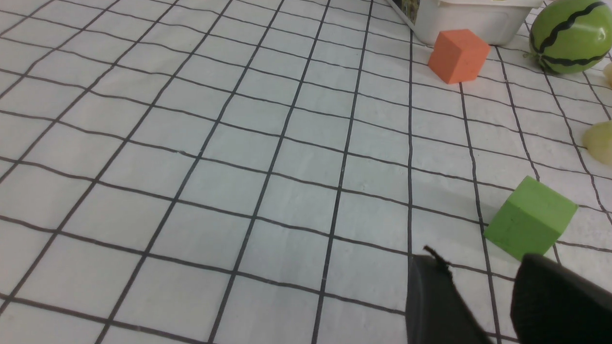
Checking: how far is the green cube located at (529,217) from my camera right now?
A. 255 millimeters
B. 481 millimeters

A

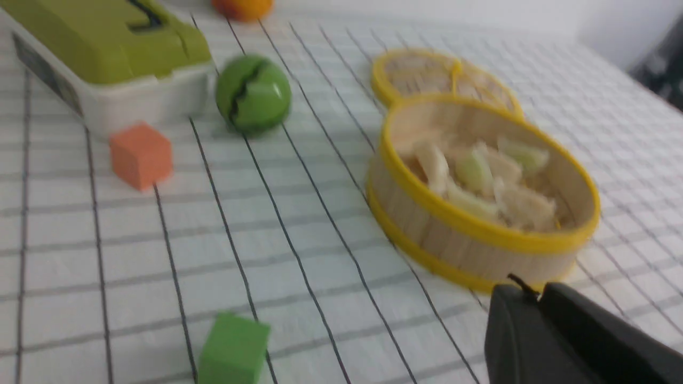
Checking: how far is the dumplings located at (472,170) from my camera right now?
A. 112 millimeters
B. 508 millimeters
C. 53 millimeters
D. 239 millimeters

B

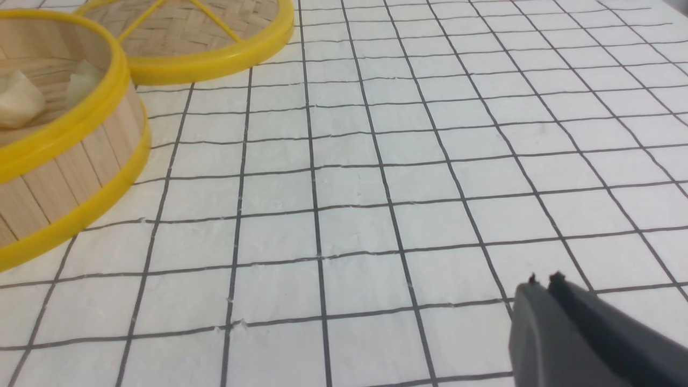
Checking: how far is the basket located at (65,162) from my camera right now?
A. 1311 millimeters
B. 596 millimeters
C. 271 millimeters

C

